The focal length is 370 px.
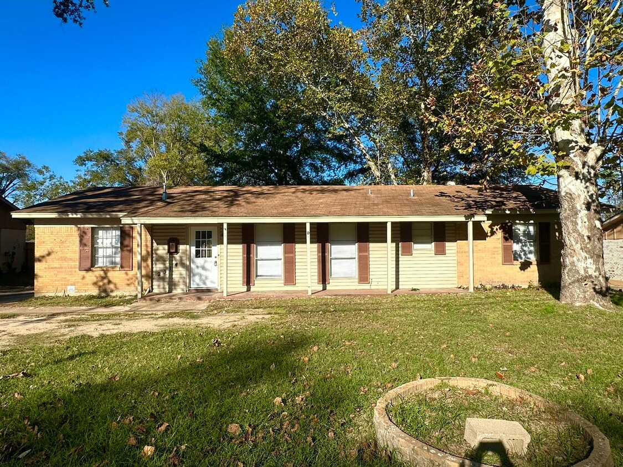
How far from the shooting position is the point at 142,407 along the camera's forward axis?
3582 millimetres

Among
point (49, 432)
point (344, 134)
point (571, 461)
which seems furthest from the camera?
point (344, 134)

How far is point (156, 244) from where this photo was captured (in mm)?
11875

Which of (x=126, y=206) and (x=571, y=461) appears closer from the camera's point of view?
(x=571, y=461)

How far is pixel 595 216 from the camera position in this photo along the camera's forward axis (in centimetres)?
854

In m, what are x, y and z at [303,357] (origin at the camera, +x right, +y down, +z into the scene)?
(-0.11, 1.70, 5.05)

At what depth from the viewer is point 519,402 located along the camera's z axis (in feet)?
11.1

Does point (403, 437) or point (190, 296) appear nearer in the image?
point (403, 437)

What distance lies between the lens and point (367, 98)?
64.3 ft

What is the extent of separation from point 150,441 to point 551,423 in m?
3.31

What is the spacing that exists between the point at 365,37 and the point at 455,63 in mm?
4741

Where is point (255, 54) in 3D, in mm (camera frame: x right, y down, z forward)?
(-2960, -9482, 19516)

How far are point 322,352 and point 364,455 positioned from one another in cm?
244

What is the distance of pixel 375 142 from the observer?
20.4 meters

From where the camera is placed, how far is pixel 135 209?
38.2 ft

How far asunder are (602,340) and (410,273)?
652cm

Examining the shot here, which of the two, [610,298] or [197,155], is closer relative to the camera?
[610,298]

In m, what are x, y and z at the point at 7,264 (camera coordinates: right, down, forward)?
(-14.76, 1.52, 17.91)

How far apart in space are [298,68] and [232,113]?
7761 millimetres

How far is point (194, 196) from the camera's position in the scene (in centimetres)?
1362

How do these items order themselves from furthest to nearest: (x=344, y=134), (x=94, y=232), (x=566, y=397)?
(x=344, y=134), (x=94, y=232), (x=566, y=397)

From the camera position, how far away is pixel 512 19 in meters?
9.23

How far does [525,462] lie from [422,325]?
4345mm
